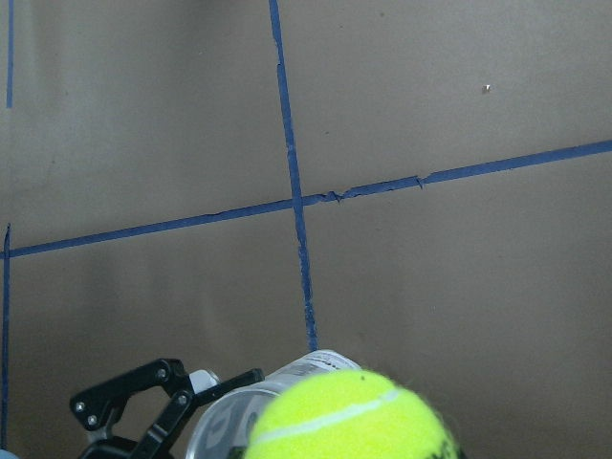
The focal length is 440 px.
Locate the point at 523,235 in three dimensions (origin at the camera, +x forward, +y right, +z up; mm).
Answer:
(404, 197, -7)

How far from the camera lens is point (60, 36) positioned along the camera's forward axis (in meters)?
0.605

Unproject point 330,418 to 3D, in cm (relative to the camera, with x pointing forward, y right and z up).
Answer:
(11.2, 0.6, -4.8)

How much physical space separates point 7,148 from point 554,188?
2.199 feet

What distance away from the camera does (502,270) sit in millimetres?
404

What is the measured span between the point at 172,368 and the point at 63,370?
341 millimetres

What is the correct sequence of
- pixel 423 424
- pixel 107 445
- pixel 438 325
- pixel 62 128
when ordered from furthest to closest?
pixel 62 128 > pixel 438 325 > pixel 107 445 > pixel 423 424

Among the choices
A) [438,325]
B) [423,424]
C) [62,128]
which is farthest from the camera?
[62,128]

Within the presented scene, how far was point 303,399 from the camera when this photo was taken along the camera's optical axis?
11.8 centimetres

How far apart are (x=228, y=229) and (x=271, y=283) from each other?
0.079 metres

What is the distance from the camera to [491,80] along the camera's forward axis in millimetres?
431

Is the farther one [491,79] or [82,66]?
[82,66]

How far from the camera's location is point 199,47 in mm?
536

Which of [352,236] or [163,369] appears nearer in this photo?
[163,369]

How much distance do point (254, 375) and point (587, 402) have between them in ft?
0.949

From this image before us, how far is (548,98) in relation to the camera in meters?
0.414

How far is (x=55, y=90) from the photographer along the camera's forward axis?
23.36 inches

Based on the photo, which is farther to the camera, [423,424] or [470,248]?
[470,248]

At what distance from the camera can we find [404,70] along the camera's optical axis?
0.458 meters

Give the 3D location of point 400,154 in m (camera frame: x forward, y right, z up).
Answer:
(0.447, 0.094, 0.074)

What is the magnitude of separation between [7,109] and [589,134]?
2.338 feet

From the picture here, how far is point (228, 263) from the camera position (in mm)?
484

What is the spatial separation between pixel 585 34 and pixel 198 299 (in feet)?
1.535
